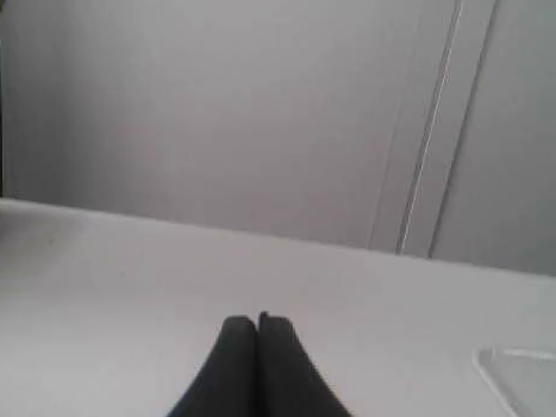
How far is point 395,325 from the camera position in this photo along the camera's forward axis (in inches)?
23.31

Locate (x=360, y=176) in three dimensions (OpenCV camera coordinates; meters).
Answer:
(0.146, -0.056, 1.053)

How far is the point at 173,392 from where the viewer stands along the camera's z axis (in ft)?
1.46

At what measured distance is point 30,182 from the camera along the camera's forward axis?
1.07m

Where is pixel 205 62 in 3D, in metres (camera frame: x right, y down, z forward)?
(-0.122, -0.244, 0.973)

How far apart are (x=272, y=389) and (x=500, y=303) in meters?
0.64

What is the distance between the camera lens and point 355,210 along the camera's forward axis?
1.08m

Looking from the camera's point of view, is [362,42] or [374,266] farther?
[362,42]

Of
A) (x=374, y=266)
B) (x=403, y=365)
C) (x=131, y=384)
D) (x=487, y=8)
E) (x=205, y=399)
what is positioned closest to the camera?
(x=205, y=399)

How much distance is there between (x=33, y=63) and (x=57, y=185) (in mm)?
222

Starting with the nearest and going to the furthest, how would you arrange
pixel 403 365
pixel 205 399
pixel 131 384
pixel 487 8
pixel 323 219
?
pixel 205 399 < pixel 131 384 < pixel 403 365 < pixel 487 8 < pixel 323 219

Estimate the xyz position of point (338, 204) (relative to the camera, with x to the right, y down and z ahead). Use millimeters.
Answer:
(110, -8, 1073)

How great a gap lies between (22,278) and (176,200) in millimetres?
519

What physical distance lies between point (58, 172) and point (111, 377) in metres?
0.70

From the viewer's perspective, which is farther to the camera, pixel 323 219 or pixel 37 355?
pixel 323 219

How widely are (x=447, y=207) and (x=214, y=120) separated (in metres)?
0.45

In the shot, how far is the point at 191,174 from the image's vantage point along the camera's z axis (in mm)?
1056

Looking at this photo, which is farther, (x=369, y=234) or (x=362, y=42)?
(x=369, y=234)

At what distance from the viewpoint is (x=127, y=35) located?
960 mm

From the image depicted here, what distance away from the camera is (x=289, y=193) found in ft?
3.50

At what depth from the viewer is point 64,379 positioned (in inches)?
17.25

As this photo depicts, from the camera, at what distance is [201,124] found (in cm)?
101.7

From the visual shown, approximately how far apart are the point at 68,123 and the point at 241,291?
1.917 feet
